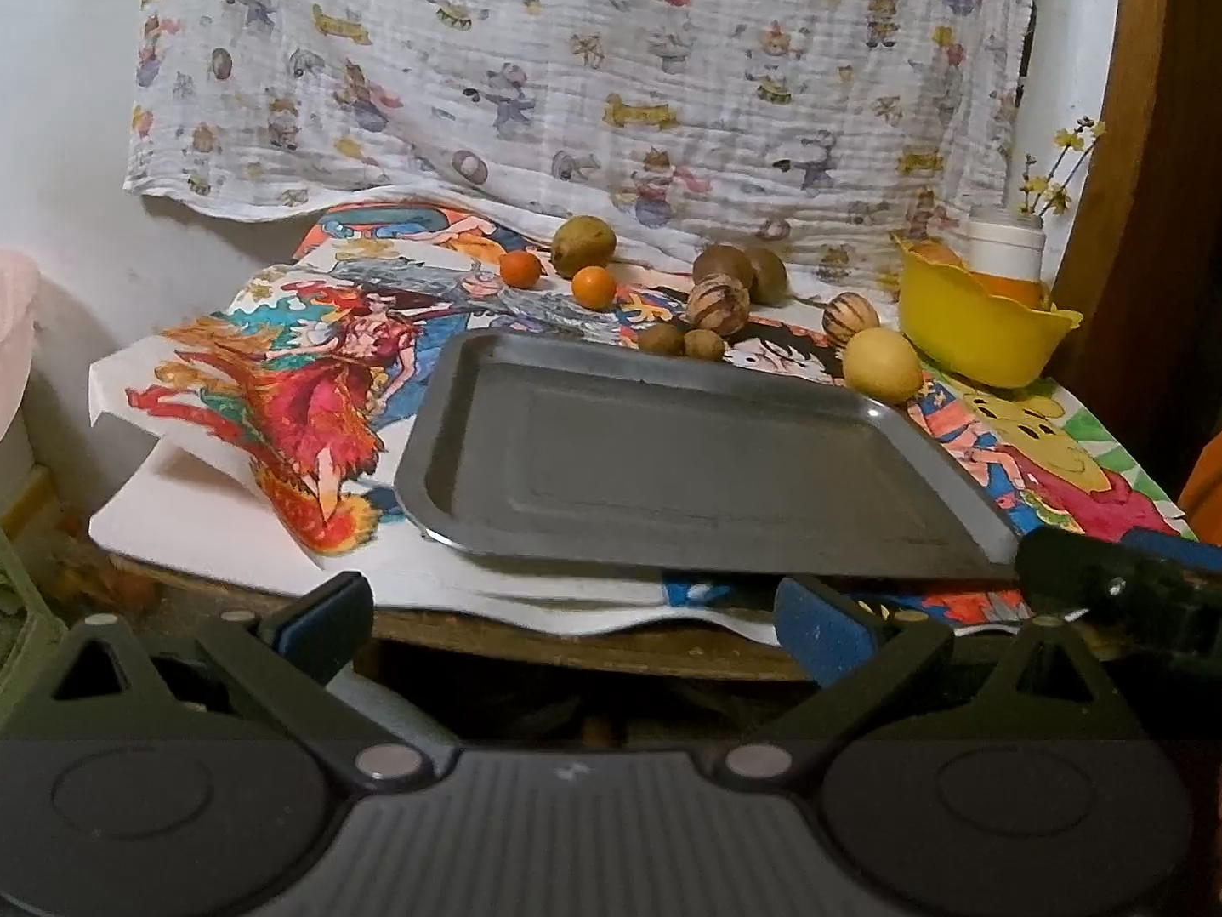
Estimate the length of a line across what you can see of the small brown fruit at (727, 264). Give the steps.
Actual size ≈ 5.5 cm
Endpoints: (694, 261), (753, 268)
Size in pixels = √((753 − 694)² + (268 − 261)²) = 59 px
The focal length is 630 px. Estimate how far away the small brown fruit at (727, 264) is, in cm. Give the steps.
Depth = focal length × actual size ÷ size in pixels = 630 × 5.5 ÷ 59 = 58.7 cm
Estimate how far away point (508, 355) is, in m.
0.376
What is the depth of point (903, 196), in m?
0.587
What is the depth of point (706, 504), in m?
0.287
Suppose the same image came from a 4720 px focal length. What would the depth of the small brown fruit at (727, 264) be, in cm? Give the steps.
Depth = focal length × actual size ÷ size in pixels = 4720 × 5.5 ÷ 59 = 440.0 cm
